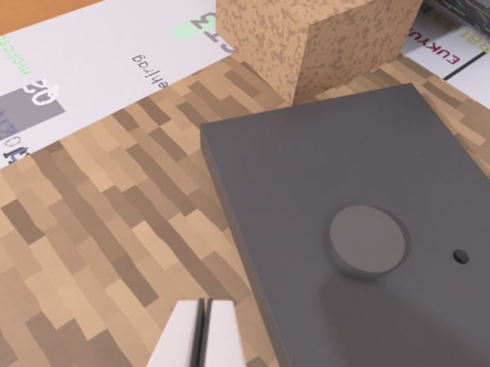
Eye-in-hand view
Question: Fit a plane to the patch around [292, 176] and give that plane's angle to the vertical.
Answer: ~90 deg

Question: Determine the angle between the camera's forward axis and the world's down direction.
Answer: ~35 deg

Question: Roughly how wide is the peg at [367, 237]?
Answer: ~3 centimetres

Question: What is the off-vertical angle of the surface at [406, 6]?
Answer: ~0 deg

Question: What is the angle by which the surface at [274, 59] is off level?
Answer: ~90 deg

